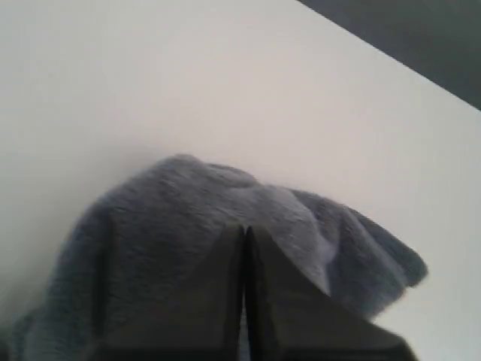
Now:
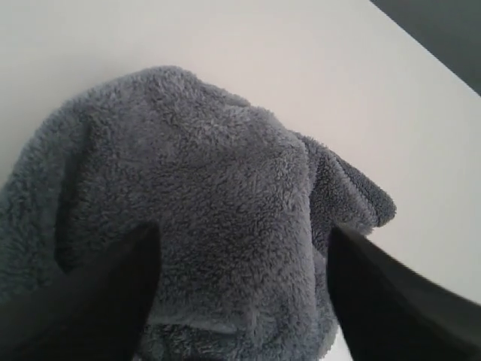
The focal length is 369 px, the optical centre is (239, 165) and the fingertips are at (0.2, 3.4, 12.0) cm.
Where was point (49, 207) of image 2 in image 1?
[85, 306]
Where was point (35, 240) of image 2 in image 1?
[74, 339]
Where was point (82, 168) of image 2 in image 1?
[109, 265]
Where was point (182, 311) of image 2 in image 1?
out of view
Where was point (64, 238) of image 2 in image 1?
[101, 333]
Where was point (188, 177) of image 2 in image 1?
[204, 264]
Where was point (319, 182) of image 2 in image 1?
[343, 243]
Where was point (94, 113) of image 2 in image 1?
[113, 214]
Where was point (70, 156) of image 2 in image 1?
[97, 257]
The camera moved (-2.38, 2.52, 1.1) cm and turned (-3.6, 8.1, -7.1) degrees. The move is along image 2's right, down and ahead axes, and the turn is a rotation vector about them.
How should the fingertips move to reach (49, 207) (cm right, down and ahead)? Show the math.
In image 1: (85, 306)
Lens distortion: small
With the camera's turn undone = (85, 306) rotated by (3.6, -8.1, 7.1) degrees = (7, 265)
Disparity in y = 265 - 207 = 58 px
Pixels from centre = 265 - 165 = 100 px
Depth = (focal length * move down - pixels from centre * move ahead) / disparity = (369 * 2.52 - 100 * 1.1) / 58 = (929.88 - 110) / 58 = 819.88 / 58 = 14.1 cm
Right of the camera = (x - centre x) * depth / focal length = (49 - 239) * 14.1 / 369 = -7.3 cm
Down from the camera = (y - centre y) * depth / focal length = (207 - 165) * 14.1 / 369 = 1.6 cm
Offset = (right, down, depth) - fingertips = (-7.3, 1.6, 14.1) - (0.2, 3.4, 12.0) = (-7.5, -1.8, 2.1) cm
Would closing now pinch that exact spot? no
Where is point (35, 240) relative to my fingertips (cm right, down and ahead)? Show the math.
In image 1: (74, 339)
Lens distortion: small
With the camera's turn undone = (74, 339) rotated by (3.6, -8.1, 7.1) degrees = (-8, 298)
Disparity in y = 298 - 240 = 58 px
Pixels from centre = 298 - 165 = 133 px
Depth = (focal length * move down - pixels from centre * move ahead) / disparity = (369 * 2.52 - 133 * 1.1) / 58 = (929.88 - 146.3) / 58 = 783.58 / 58 = 13.5 cm
Right of the camera = (x - centre x) * depth / focal length = (35 - 239) * 13.5 / 369 = -7.5 cm
Down from the camera = (y - centre y) * depth / focal length = (240 - 165) * 13.5 / 369 = 2.7 cm
Offset = (right, down, depth) - fingertips = (-7.5, 2.7, 13.5) - (0.2, 3.4, 12.0) = (-7.7, -0.7, 1.5) cm
Would closing now pinch that exact spot? no
